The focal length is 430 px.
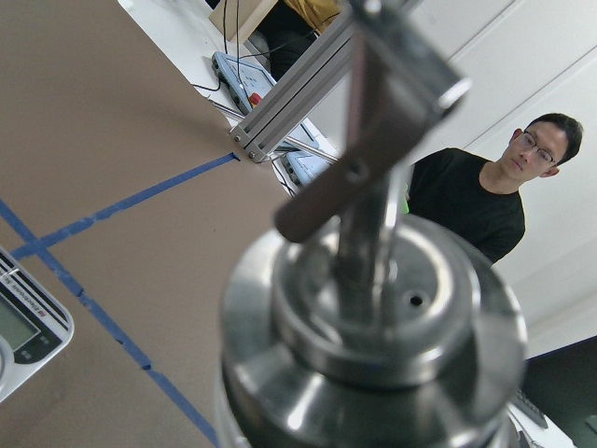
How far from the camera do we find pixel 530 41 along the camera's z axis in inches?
84.71

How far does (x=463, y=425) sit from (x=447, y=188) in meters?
1.62

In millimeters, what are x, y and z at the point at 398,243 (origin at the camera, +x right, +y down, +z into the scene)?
(34, 7, 148)

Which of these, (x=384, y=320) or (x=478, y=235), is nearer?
(x=384, y=320)

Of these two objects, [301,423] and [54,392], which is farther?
[54,392]

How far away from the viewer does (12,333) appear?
0.26 metres

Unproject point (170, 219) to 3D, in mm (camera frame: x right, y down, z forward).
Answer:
(-137, -3, 457)

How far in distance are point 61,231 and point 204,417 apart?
0.19 metres

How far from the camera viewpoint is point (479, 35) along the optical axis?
2.22 m

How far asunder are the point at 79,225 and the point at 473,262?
331mm

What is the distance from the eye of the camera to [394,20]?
105 mm

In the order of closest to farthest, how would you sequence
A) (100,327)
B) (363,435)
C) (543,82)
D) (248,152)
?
1. (363,435)
2. (100,327)
3. (248,152)
4. (543,82)

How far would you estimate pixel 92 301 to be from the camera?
0.34 m

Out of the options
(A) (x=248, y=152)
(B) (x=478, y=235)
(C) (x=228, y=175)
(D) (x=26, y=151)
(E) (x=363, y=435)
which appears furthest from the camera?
(B) (x=478, y=235)

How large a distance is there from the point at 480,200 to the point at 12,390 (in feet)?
5.22

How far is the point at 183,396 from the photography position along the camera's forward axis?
1.125 feet

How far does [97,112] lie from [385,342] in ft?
1.51

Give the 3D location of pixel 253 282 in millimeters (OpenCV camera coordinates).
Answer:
(-16, 20, 146)

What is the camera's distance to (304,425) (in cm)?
11.5

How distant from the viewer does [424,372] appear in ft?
0.39

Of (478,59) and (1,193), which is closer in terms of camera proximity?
(1,193)

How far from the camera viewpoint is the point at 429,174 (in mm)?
1690

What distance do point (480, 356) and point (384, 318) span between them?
30mm
